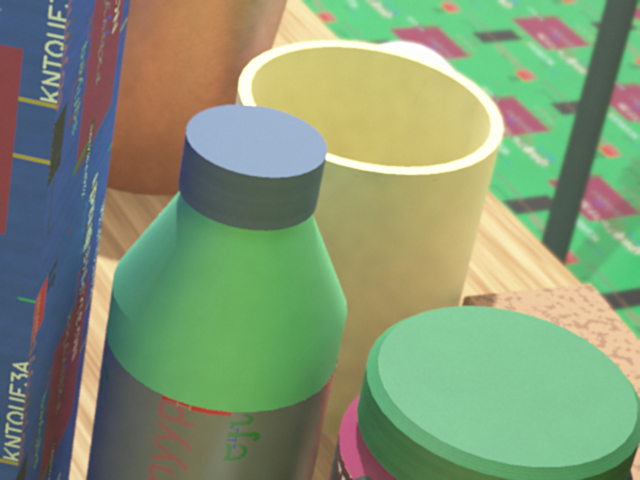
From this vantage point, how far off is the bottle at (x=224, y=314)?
40.9 cm.

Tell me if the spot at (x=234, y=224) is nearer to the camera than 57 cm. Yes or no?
Yes.

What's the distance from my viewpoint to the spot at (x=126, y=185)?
63.0 cm.

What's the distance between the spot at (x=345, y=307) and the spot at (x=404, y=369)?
4.0 cm.

